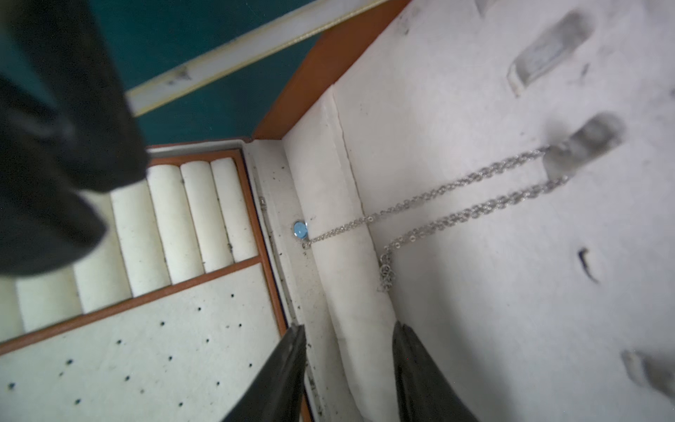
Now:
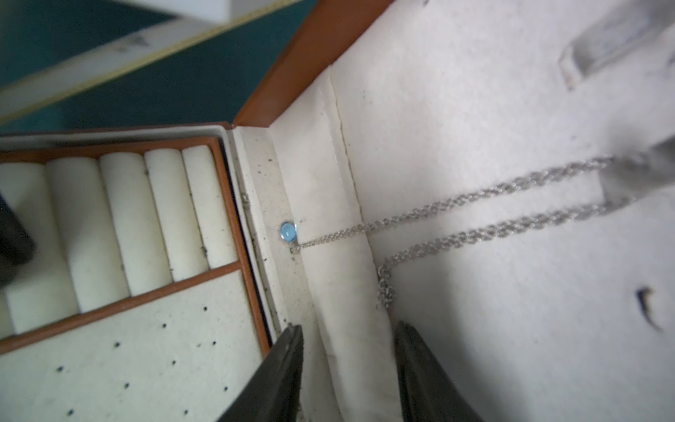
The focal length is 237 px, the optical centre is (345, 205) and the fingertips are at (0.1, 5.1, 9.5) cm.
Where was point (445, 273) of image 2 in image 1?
[434, 254]
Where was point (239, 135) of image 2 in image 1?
[256, 147]
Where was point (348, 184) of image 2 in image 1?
[351, 183]
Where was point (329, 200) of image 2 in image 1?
[335, 199]
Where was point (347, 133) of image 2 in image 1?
[348, 140]
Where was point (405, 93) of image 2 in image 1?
[394, 105]
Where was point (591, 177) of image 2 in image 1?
[537, 163]
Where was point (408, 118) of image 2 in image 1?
[397, 125]
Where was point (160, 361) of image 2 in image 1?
[196, 339]
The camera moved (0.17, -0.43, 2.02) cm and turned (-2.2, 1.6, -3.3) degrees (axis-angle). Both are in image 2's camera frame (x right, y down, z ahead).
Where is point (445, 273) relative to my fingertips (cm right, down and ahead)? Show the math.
Match in image 1: (434, 254)
Lens distortion: small
Without the rotation = (434, 254) rotated by (2.2, -1.6, 3.3) degrees = (423, 249)
Disparity in y = 249 − 273 = -24 px
Pixels from centre = 249 − 205 = 44 px
Depth = (focal length × move down − pixels from centre × move ahead) / disparity = (237 × (-0.43) − 44 × 2.02) / (-24) = (-101.91 − 88.88) / (-24) = -190.79 / (-24) = 7.9 cm
Right of the camera ≈ 3.3 cm
Down from the camera ≈ 2.1 cm
Offset = (right, down, depth) − fingertips = (3.3, 2.1, 7.9) − (0.1, 5.1, 9.5) = (3.2, -3.0, -1.6) cm
Between the fingers? no
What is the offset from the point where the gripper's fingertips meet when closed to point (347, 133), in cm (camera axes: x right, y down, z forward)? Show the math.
Match in image 1: (348, 140)
Lens distortion: small
Without the rotation = (348, 140) rotated by (2.2, -1.6, 3.3) degrees = (345, 130)
Disparity in y = 130 − 133 = -3 px, too small to triangulate
Estimated depth ≈ 9.9 cm
Right of the camera ≈ 0.1 cm
Down from the camera ≈ -2.8 cm
Offset = (right, down, depth) − fingertips = (0.1, -2.8, 9.9) − (0.1, 5.1, 9.5) = (0.0, -7.9, 0.4) cm
Between the fingers? no
